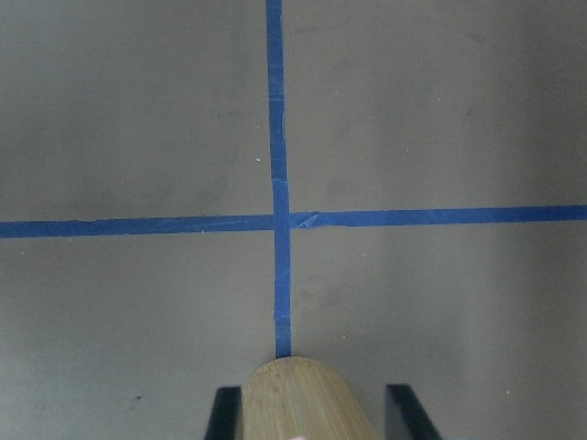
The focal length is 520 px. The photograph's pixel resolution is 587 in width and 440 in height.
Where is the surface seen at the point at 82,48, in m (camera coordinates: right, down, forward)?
(-0.128, -0.104, 0.310)

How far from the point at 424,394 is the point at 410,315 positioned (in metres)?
0.054

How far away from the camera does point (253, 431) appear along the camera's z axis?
25.0cm

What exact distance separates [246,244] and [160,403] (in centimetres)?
11.6

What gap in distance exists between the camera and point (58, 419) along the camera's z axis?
0.319 m

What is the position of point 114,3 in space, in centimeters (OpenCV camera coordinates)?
(-10.9, -13.1, 31.1)

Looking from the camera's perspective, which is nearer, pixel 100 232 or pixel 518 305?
pixel 100 232

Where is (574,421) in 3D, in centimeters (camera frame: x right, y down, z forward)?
(19.1, 13.7, 35.3)

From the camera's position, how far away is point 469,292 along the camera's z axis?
34.1 cm

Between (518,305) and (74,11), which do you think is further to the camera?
(518,305)

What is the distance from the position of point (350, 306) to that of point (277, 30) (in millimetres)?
180

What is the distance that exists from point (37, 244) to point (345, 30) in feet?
0.763

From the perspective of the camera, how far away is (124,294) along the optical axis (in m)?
0.320

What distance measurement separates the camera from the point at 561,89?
0.340m

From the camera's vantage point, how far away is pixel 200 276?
324 millimetres

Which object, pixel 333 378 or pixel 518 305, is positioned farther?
pixel 518 305

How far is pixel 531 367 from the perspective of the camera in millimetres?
348

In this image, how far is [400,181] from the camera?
1.093 feet

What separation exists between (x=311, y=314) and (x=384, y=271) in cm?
5.4

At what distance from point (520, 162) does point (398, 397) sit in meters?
0.241

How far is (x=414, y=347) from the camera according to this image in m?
0.340
